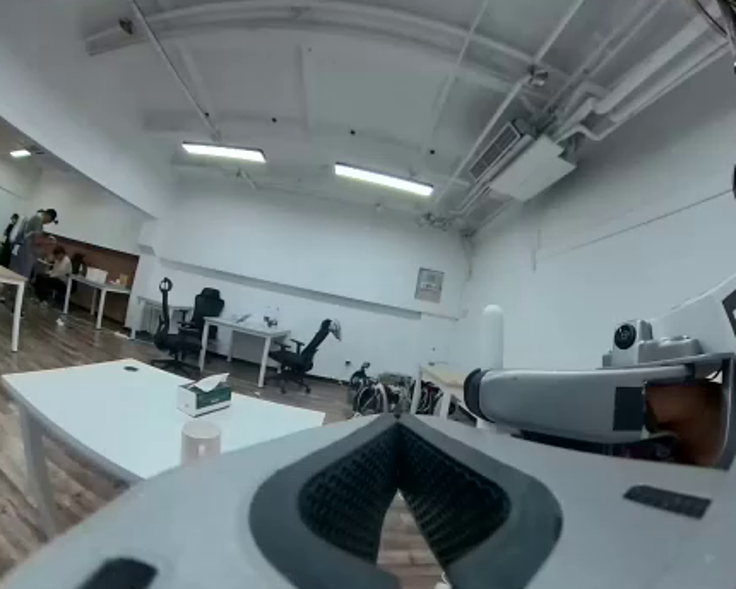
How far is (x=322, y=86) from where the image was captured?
2.298 m

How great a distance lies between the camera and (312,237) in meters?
4.201

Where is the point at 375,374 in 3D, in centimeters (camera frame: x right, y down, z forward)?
(11.4, 130.2, 412.1)

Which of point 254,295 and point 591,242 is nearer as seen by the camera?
point 591,242

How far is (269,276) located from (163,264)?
6.905ft

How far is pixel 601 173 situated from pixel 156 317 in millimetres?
6375

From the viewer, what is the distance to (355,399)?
2876 mm

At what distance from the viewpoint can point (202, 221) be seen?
13.512 ft

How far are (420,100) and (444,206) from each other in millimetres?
1887

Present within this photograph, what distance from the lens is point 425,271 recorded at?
13.945 feet

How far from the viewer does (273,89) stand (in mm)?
2431

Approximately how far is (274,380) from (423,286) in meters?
2.741

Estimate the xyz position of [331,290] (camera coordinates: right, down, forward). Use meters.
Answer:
(-0.594, -0.068, 4.154)

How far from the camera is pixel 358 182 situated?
3.822 metres

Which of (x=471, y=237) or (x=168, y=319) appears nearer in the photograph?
(x=168, y=319)

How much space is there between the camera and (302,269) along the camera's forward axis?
4154 mm

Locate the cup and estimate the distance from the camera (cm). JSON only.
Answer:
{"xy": [201, 440], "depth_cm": 42.4}

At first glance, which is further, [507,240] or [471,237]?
[471,237]
